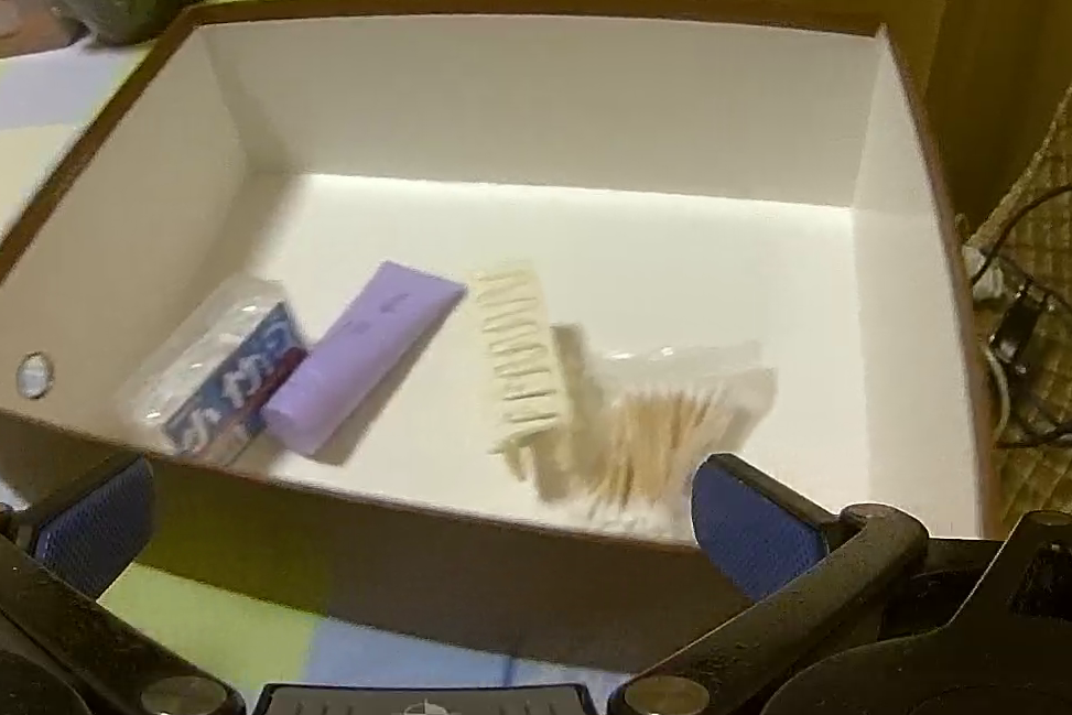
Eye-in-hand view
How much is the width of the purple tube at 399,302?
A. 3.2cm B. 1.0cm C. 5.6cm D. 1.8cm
A
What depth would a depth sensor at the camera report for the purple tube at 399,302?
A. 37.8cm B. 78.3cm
A
